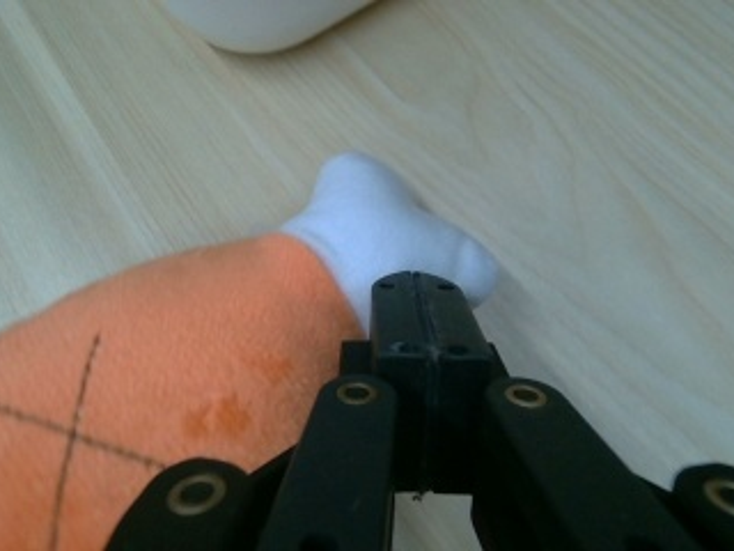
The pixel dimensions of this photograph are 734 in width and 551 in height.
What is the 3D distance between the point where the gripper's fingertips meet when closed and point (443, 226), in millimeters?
25

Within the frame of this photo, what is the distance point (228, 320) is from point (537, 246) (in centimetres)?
8.7

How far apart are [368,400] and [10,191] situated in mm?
149

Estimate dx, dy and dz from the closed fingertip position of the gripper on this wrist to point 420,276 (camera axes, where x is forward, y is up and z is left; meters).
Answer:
(-0.008, 0.006, -0.004)

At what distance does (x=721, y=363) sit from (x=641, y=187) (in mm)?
51

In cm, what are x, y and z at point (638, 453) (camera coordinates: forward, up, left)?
(11.9, -4.3, -6.5)

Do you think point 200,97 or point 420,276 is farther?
point 200,97

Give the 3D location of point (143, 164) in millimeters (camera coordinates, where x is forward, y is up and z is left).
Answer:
(155, 35, 70)

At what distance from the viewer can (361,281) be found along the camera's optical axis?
109mm

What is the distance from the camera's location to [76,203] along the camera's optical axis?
152mm

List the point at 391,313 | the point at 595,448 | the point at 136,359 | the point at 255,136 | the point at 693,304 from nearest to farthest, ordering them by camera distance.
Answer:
the point at 595,448
the point at 391,313
the point at 136,359
the point at 693,304
the point at 255,136

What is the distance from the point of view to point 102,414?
9.3 cm

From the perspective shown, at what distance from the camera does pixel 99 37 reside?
174mm

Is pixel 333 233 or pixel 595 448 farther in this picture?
pixel 333 233

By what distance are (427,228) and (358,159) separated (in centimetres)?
4.0

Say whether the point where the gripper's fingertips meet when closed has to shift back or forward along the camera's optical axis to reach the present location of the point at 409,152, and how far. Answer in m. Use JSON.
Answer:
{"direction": "forward", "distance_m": 0.038}

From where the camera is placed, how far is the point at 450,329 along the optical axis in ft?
0.266

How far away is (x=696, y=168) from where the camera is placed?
0.143 metres

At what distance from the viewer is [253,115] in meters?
0.159

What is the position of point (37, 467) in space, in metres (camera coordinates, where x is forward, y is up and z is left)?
(0.105, -0.041, 0.071)

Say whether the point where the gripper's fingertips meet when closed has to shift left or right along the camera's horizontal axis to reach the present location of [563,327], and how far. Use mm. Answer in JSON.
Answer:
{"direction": "right", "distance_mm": 44}

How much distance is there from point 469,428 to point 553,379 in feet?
0.197

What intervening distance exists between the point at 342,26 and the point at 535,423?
5.90 inches

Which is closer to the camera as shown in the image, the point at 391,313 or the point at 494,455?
the point at 494,455

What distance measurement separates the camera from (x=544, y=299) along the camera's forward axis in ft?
0.436

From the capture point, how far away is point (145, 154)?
0.512ft

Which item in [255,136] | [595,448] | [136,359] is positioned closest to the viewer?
[595,448]
